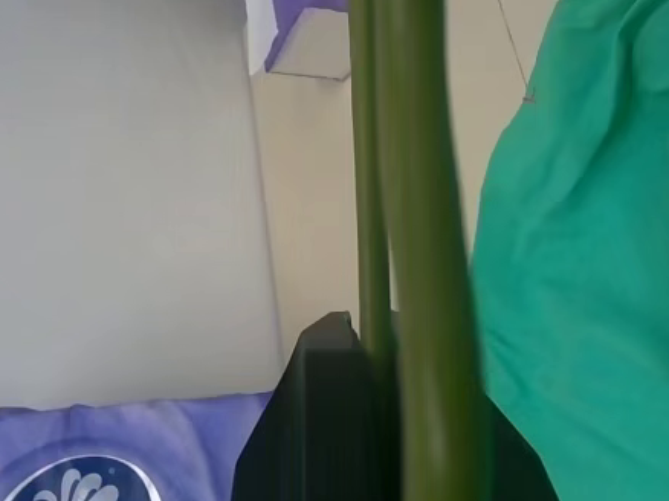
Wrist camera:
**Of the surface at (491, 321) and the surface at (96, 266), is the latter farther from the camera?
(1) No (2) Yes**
2

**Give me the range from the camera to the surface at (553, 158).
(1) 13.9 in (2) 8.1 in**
2

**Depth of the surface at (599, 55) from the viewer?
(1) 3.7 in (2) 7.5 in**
2

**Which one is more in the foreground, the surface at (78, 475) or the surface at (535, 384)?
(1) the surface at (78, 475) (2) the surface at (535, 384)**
2

